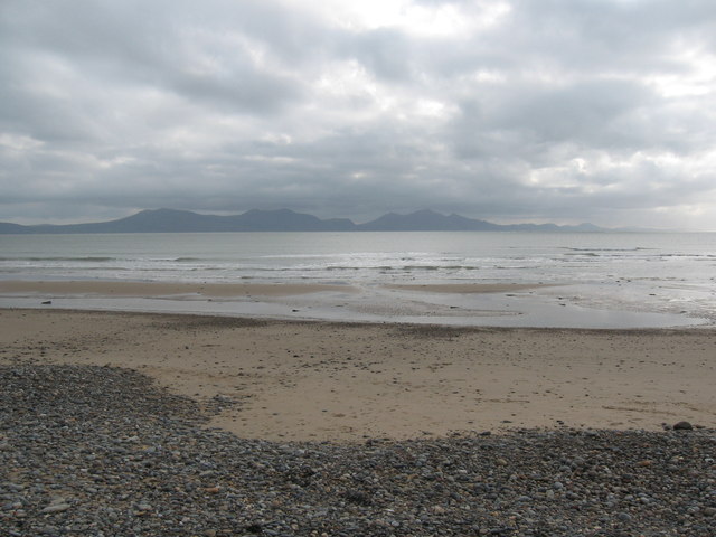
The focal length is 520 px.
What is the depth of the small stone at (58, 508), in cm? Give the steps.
Opposite edges: (42, 509), (70, 506)
True span ≈ 25.0 cm
Apparent span = √((70 - 42)² + (509 - 506)²) = 28 px
Depth = focal length · true span / apparent span = 520 · 25.0 / 28 = 464.3 cm
